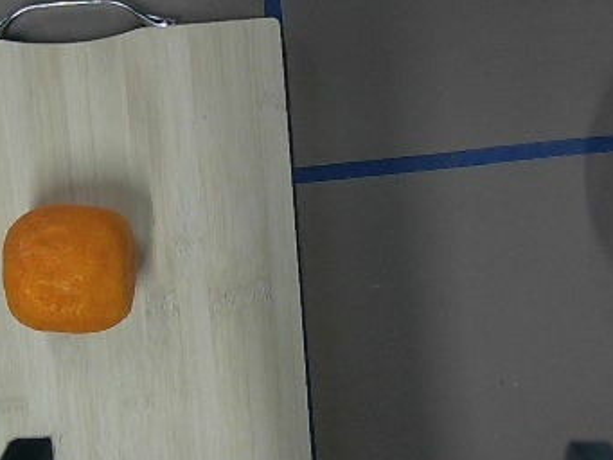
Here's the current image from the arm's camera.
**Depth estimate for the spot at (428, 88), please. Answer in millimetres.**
501 millimetres

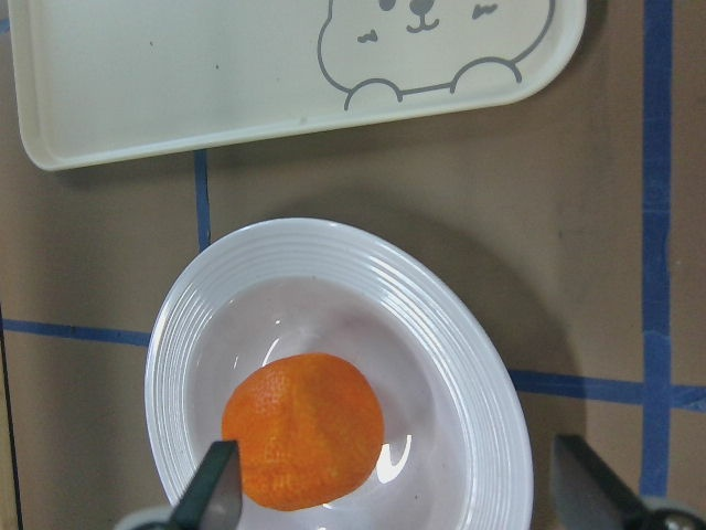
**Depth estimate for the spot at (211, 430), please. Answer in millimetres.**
303 millimetres

